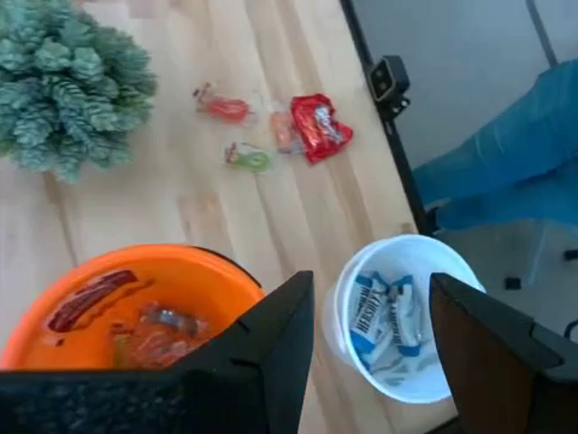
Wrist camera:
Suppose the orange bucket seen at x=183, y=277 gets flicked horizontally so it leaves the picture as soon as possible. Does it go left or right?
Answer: left
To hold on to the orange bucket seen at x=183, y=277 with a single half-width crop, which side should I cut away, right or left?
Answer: right
